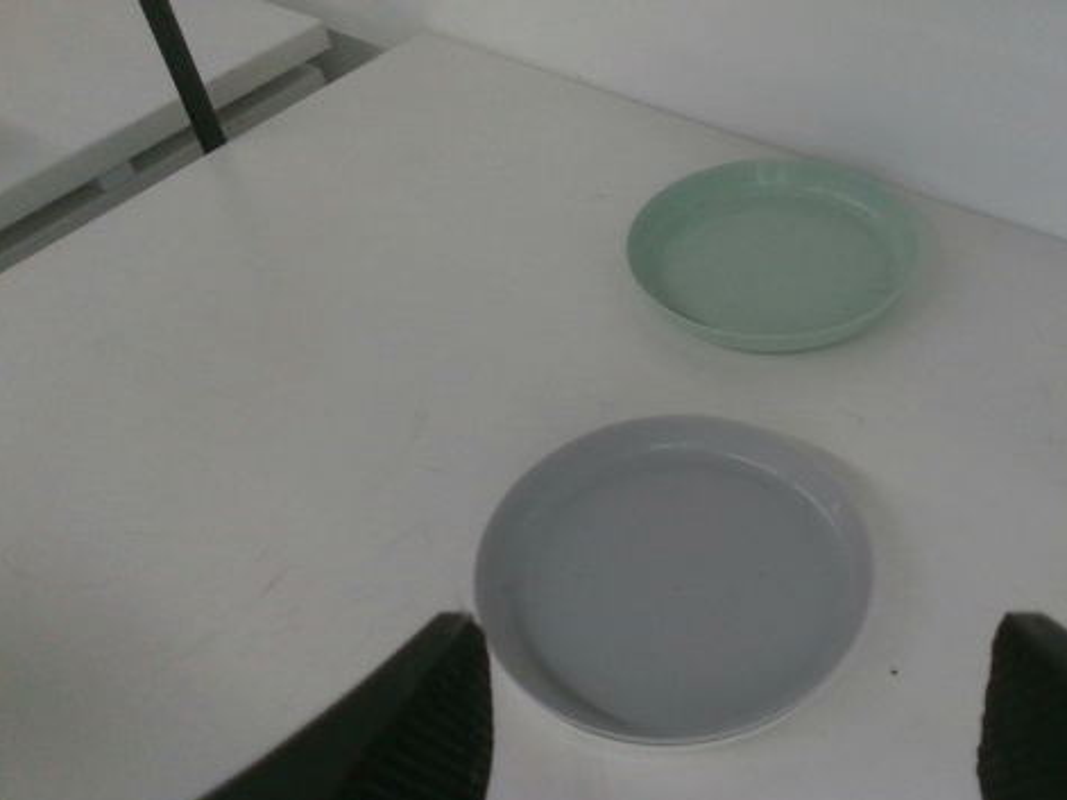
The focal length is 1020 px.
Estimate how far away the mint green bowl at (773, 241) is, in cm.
62.0
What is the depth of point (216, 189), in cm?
74.4
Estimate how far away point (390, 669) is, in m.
0.10
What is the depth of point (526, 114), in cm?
78.3
